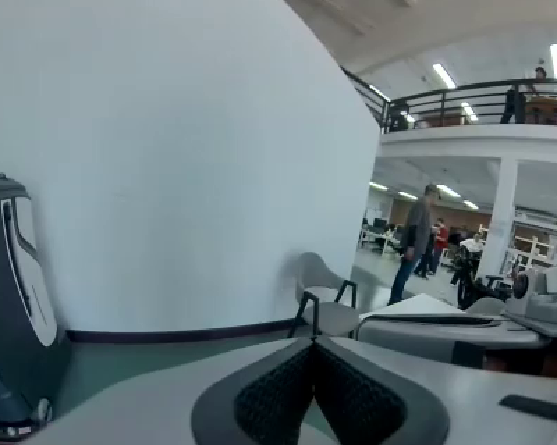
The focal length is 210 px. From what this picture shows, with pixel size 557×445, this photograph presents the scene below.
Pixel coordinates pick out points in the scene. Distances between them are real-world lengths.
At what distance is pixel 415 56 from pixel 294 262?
6357 mm

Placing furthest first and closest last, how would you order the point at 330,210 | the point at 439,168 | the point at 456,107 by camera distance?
the point at 439,168 > the point at 456,107 > the point at 330,210

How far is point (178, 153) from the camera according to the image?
122.6cm

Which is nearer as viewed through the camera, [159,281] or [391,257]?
[159,281]

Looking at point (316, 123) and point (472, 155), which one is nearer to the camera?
point (316, 123)

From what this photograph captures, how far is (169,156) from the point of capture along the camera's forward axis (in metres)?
1.207

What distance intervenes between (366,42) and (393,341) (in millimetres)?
6856

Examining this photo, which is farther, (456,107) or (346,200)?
(456,107)

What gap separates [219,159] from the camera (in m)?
1.333

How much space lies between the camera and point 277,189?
154.0 cm

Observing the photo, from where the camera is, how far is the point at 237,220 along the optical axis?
1.461 meters

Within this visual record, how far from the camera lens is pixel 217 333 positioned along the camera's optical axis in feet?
5.025

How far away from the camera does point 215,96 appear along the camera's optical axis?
1.234 metres

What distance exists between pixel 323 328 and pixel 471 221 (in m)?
6.420

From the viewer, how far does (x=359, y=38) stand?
4317 mm

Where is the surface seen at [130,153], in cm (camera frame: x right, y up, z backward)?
(-86.9, 39.9, -110.8)

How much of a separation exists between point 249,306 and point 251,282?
21.0 cm

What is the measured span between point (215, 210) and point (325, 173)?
91.1 cm

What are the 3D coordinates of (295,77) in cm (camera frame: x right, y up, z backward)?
(9.9, 109.5, -141.2)

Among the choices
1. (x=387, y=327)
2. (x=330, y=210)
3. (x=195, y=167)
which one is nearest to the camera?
(x=387, y=327)

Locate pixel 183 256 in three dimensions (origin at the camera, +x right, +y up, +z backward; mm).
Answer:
(-629, -218, -1349)

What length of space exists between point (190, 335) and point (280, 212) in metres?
1.162

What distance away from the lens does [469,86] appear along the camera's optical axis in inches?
93.86
